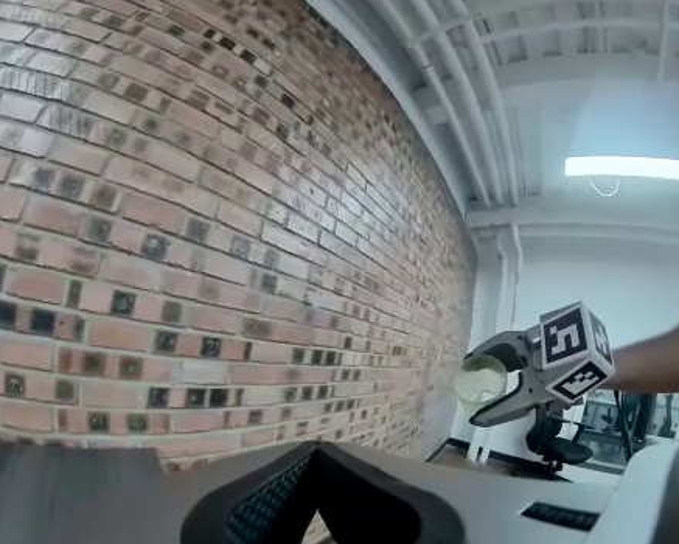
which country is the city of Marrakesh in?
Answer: Marrakesh is in Morocco.
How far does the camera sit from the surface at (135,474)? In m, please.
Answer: 0.220 m
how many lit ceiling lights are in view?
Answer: There is one lit ceiling light in view.
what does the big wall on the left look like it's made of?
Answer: Reddish-brown brick
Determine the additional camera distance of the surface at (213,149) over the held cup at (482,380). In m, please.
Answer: 0.201 m
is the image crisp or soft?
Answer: Soft, slightly blurry
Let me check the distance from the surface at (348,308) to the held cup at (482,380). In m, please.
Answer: 0.569 m
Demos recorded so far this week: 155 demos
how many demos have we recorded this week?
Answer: We've recorded 155 demos this week.
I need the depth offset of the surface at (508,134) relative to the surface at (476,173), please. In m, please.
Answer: -0.402 m
